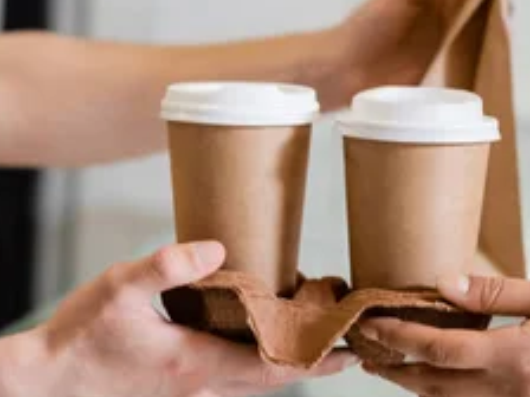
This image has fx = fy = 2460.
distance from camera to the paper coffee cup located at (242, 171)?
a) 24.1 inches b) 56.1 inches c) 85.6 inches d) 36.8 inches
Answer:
b) 56.1 inches
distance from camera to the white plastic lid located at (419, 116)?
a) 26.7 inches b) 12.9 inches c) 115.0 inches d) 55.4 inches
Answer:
d) 55.4 inches
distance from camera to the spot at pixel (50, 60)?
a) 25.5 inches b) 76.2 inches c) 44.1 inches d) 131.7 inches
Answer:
b) 76.2 inches
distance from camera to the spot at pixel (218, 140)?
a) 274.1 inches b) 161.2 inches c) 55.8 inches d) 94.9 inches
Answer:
c) 55.8 inches
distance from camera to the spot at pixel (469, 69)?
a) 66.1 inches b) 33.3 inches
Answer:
a) 66.1 inches
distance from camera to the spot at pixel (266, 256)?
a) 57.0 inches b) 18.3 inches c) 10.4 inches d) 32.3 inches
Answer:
a) 57.0 inches
